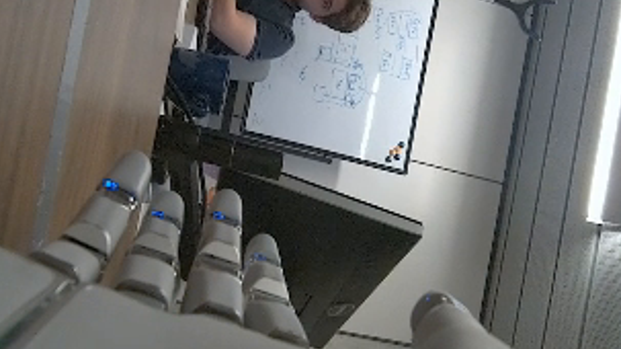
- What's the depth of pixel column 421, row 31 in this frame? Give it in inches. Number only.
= 84.9
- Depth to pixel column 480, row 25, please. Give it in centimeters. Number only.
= 249.6
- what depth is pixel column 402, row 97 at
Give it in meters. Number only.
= 2.123
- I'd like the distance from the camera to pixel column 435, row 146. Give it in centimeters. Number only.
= 241.9
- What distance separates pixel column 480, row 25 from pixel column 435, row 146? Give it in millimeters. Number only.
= 648
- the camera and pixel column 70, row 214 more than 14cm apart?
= yes
